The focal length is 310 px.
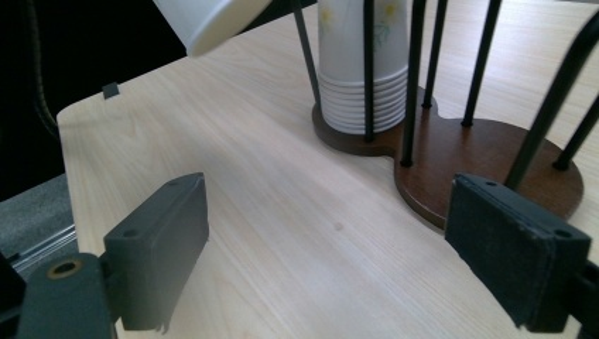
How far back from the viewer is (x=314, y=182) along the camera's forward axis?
0.231 metres

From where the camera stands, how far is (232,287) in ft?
0.589

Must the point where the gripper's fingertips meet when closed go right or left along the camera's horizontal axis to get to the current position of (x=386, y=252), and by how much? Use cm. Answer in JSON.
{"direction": "right", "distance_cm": 4.2}

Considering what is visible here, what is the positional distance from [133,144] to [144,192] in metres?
0.084

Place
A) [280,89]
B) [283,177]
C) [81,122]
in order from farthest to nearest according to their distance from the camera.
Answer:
1. [81,122]
2. [280,89]
3. [283,177]

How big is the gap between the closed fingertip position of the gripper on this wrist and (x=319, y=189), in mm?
112

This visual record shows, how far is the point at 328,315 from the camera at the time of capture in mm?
158

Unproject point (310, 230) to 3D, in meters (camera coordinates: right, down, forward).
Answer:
(0.007, 0.040, 0.199)

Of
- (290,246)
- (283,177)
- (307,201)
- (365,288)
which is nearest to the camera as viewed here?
(365,288)

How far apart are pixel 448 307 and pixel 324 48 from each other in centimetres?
17.7

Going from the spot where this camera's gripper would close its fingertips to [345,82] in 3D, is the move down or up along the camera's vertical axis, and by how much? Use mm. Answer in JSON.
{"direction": "up", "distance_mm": 68}

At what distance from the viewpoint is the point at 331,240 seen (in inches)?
7.53

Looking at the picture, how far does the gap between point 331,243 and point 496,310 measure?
3.52 inches

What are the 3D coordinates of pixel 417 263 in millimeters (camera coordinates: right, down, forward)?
(66, 53, 171)

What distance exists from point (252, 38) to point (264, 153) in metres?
0.290

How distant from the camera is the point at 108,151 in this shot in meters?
0.314

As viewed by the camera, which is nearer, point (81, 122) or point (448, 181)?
point (448, 181)

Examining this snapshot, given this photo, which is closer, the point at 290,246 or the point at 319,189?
the point at 290,246

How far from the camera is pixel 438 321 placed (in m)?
0.148

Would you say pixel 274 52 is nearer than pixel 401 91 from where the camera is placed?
No

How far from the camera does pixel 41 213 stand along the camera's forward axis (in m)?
1.240

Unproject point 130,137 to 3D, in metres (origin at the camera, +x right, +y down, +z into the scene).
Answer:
(-0.179, -0.033, 0.326)

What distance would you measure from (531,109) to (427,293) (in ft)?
0.625

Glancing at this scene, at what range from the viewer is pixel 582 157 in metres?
0.205

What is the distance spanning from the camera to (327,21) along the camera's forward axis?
203 millimetres

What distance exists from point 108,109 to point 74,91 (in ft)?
2.600

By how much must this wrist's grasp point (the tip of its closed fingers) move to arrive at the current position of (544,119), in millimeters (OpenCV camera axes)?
(86, -26, 6)
